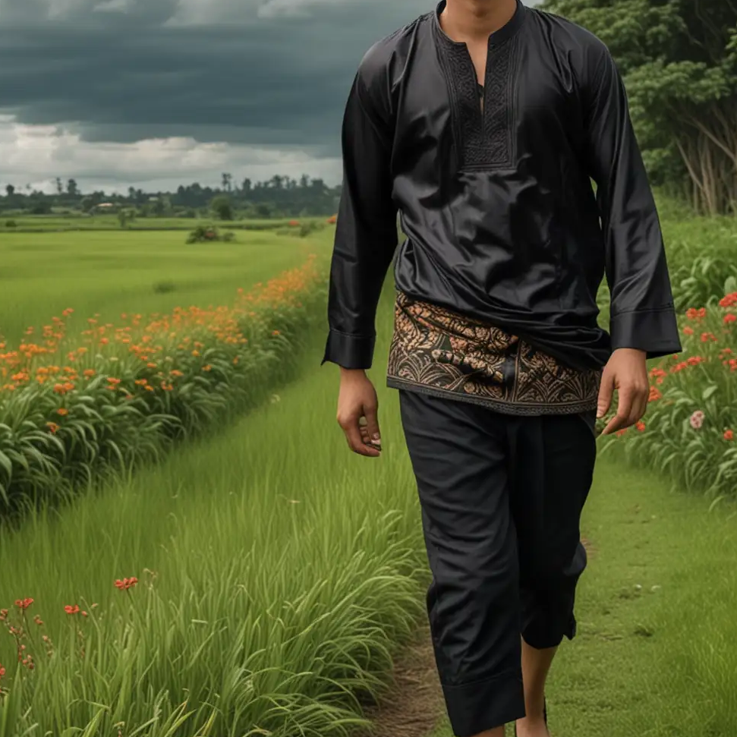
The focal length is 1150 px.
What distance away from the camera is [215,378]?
913cm

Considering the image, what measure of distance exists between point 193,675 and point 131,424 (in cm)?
441

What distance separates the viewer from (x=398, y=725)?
373cm

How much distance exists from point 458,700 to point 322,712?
844mm

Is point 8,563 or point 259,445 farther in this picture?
point 259,445

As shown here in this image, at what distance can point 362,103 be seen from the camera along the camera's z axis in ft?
9.66

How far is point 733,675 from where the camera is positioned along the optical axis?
3.43m

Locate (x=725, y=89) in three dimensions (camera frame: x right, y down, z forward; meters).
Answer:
(8.38, -6.55, 26.59)

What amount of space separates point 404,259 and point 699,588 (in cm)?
229

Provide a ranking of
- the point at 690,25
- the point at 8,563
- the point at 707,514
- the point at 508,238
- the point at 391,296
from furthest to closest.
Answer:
the point at 690,25
the point at 391,296
the point at 707,514
the point at 8,563
the point at 508,238

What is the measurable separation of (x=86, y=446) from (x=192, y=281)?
299 inches

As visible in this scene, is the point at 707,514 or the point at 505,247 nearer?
the point at 505,247

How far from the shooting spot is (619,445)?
7.04 metres

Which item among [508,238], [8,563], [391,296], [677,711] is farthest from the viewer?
[391,296]

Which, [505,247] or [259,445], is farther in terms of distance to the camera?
[259,445]

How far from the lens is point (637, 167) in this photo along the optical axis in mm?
2764

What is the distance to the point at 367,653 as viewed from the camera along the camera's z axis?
3.91 metres

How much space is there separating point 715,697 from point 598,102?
1800 millimetres

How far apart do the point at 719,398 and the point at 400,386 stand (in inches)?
152

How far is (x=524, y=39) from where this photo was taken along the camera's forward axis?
282 centimetres

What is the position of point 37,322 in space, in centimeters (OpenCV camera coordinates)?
(-270, -38, 959)

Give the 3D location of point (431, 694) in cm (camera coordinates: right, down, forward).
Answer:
(22, 111, 396)

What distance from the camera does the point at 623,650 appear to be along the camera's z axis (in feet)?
13.6
